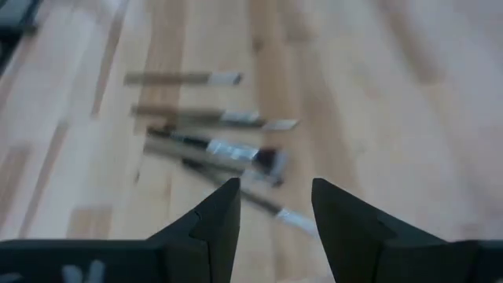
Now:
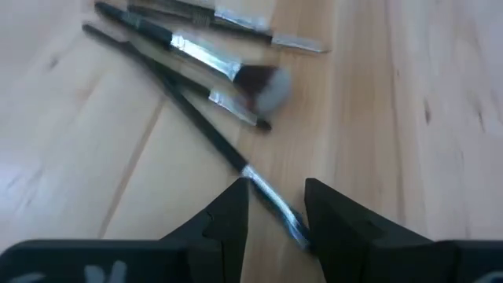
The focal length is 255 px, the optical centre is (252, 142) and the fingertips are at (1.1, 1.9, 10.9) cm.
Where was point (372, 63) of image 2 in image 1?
[323, 124]
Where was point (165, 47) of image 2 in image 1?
[202, 149]
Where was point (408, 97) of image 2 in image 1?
[349, 141]
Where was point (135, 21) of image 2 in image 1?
[181, 138]
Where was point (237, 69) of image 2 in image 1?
[257, 154]
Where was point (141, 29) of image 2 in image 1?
[185, 142]
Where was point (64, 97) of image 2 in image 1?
[153, 196]
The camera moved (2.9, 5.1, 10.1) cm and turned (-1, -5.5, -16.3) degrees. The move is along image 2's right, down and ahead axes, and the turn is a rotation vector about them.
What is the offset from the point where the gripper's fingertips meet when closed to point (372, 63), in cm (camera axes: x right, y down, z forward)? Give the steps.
In image 1: (323, 124)
Lens distortion: small
Corrected for the turn = (323, 124) rotated by (1, 5.5, 16.3) degrees = (353, 144)
Shift in y = 144 - 63 = 81 px
Pixels from centre = 144 - 142 = 2 px
Depth = (focal length × move down - pixels from centre × move ahead) / shift = (255 × 5.1 - 2 × 10.1) / 81 = (1300.5 - 20.2) / 81 = 1280.3 / 81 = 15.8 cm
Right of the camera = (x - centre x) × depth / focal length = (372 - 252) × 15.8 / 255 = 7.4 cm
Down from the camera = (y - centre y) × depth / focal length = (63 - 142) × 15.8 / 255 = -4.9 cm
Offset = (right, down, depth) - fingertips = (7.4, -4.9, 15.8) - (1.1, 1.9, 10.9) = (6.3, -6.8, 4.9) cm
Between the fingers? no
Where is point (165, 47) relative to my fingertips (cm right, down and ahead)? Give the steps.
In image 1: (202, 149)
Lens distortion: small
Corrected for the turn = (202, 149) rotated by (1, 5.5, 16.3) degrees = (227, 134)
Shift in y = 134 - 47 = 87 px
Pixels from centre = 134 - 142 = -8 px
Depth = (focal length × move down - pixels from centre × move ahead) / shift = (255 × 5.1 - (-8) × 10.1) / 87 = (1300.5 - (-80.8)) / 87 = 1381.3 / 87 = 15.9 cm
Right of the camera = (x - centre x) × depth / focal length = (165 - 252) × 15.9 / 255 = -5.4 cm
Down from the camera = (y - centre y) × depth / focal length = (47 - 142) × 15.9 / 255 = -5.9 cm
Offset = (right, down, depth) - fingertips = (-5.4, -5.9, 15.9) - (1.1, 1.9, 10.9) = (-6.5, -7.8, 5.0) cm
Between the fingers? no
